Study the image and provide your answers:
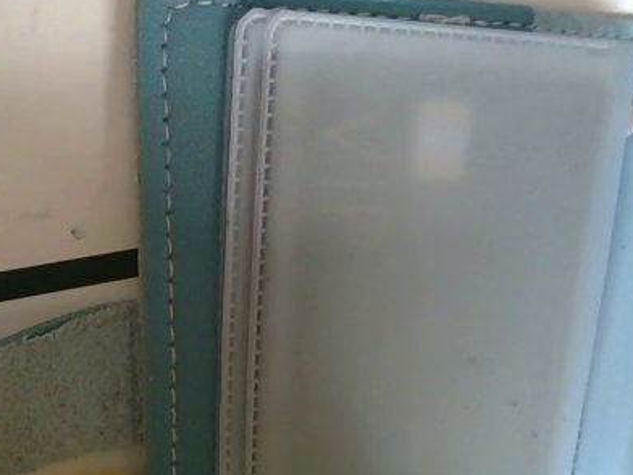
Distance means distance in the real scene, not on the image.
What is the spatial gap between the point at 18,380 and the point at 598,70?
98mm

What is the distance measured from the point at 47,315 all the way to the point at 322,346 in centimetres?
3.9

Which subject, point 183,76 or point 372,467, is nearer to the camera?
point 183,76

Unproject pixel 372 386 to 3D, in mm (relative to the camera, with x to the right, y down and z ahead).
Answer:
(9, 23, 99)

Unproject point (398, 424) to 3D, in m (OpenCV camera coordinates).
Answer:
(0.013, 0.030, 0.102)

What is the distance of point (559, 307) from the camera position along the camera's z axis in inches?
4.34

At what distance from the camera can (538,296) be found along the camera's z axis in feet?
0.354

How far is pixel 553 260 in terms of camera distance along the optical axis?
0.108 m

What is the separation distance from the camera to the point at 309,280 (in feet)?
0.302

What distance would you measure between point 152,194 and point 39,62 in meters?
0.021

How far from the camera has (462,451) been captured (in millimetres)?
108

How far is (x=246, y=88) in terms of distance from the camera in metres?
0.084

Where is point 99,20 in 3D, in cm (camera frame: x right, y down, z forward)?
(-2.7, -2.7, 7.9)

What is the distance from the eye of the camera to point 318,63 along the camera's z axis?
0.285ft

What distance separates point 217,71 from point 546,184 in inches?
2.18

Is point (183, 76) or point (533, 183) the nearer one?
point (183, 76)

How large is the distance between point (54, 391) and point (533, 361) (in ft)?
0.253

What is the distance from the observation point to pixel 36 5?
0.076 m

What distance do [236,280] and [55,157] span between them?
0.029 meters

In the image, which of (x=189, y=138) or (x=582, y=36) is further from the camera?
(x=582, y=36)

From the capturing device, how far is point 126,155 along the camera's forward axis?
0.272 feet
